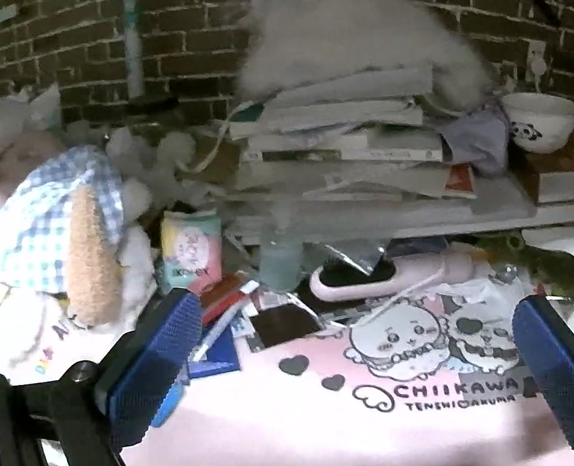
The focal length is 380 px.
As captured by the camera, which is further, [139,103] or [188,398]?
[139,103]

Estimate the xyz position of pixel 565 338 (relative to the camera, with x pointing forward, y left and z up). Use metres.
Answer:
(0.074, -0.069, -0.030)

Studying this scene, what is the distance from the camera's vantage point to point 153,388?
0.091 meters

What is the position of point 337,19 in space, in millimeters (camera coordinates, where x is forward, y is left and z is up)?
(466, -64, 301)

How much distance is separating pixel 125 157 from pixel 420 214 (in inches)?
14.95

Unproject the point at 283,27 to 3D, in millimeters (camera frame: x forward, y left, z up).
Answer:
(486, 15, 295)

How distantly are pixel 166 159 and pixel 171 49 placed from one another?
306 mm

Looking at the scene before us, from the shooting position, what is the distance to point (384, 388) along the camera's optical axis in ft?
1.050

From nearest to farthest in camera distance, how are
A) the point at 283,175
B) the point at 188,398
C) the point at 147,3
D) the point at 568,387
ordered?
the point at 568,387 < the point at 188,398 < the point at 283,175 < the point at 147,3

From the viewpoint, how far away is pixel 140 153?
542mm

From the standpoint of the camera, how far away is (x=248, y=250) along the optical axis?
0.476m

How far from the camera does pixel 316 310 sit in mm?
409

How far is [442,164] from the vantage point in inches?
17.58

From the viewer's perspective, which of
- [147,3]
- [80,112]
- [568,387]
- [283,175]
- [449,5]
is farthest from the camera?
[80,112]

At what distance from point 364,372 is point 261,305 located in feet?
0.462

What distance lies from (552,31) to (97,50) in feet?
3.249

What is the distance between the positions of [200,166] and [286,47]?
0.676 feet

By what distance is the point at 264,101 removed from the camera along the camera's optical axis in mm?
500

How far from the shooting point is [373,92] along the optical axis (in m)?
0.425

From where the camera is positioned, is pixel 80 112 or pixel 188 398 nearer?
pixel 188 398

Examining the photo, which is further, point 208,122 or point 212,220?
point 208,122

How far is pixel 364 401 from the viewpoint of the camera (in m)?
0.311

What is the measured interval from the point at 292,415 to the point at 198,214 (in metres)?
0.238
